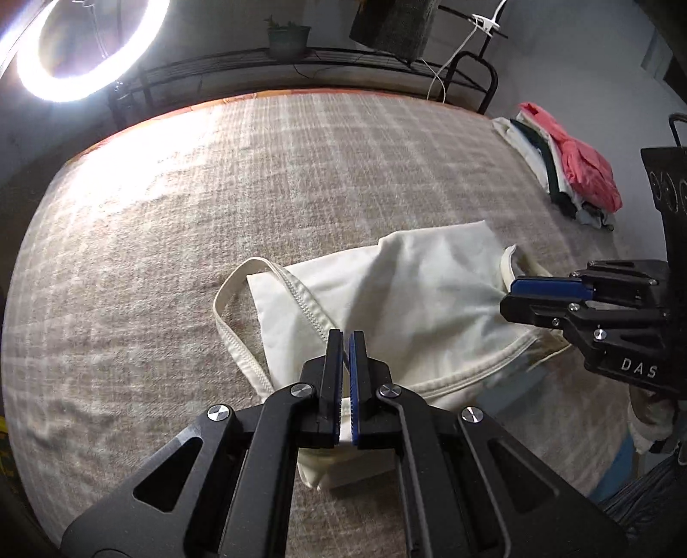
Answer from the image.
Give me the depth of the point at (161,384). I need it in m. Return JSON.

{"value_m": 0.134}

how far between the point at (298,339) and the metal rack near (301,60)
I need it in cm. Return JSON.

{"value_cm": 87.6}

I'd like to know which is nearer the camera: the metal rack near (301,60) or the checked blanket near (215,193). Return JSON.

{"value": "checked blanket"}

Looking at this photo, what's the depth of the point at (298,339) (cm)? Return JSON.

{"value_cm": 14.1}

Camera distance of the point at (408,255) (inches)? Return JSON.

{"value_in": 7.1}

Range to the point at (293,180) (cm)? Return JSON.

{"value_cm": 22.1}

